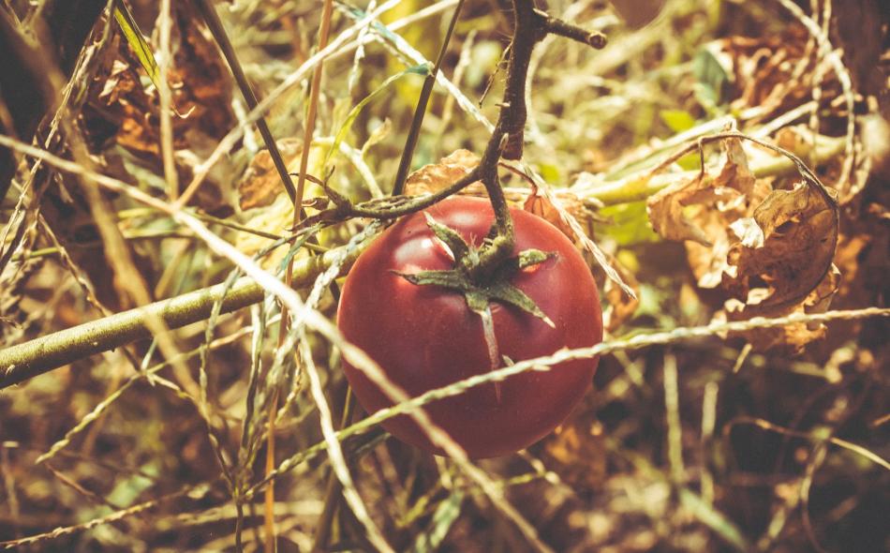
Prompt: Does the curled dry leaf at x=755, y=243 measure less than 3 inches from side to side? Reply YES or NO.
Response: YES.

Prompt: What gripper opening do I need for the tomato at x=457, y=332? Measure in inches. Number only.
Response: 2.5

Prompt: What distance is the tomato calyx from the camera at? Measure in inches. Number only.
Response: 8.3

Prompt: The tomato calyx — real length? Measure in inches. Number only.
Response: 1.6

Prompt: Depth to the curled dry leaf at x=755, y=243, please. Measure in inches. Number only.
Response: 10.2

